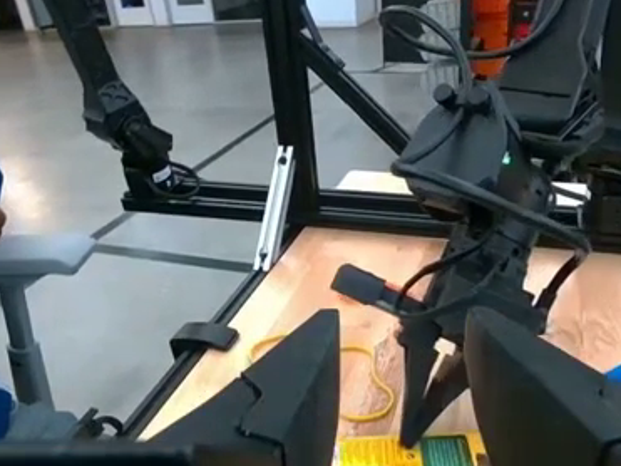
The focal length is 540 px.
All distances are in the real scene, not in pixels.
The segment joining pixel (107, 285) and pixel (357, 238) has a length of 1.784m.
The Euclidean distance from pixel (593, 108) to pixel (104, 121) measures 0.573m.
Checking pixel (593, 108) against pixel (357, 238), the one with less depth is pixel (593, 108).
From the viewpoint of this photo, pixel (203, 93) is 4.318m away.
Seen from the camera, of pixel (241, 327) and pixel (123, 248) the further one is pixel (123, 248).
The range from the camera to pixel (107, 285) is 2.210m.
